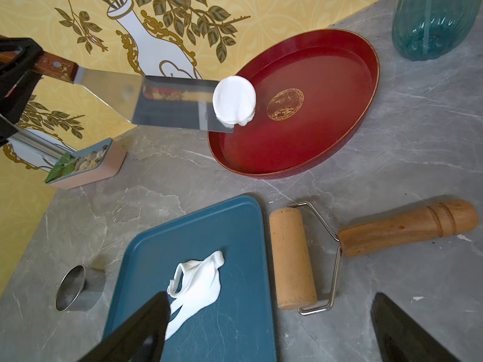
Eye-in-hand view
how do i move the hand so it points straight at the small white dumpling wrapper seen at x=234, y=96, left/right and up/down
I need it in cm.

4.5 centimetres left, 6.0 centimetres up

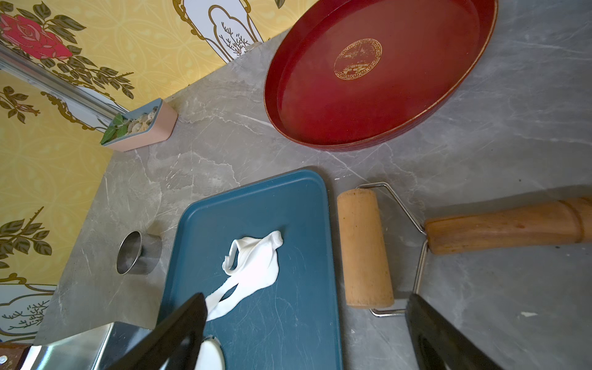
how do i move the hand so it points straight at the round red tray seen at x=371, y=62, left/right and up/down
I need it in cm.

9.4 centimetres right, 10.2 centimetres up

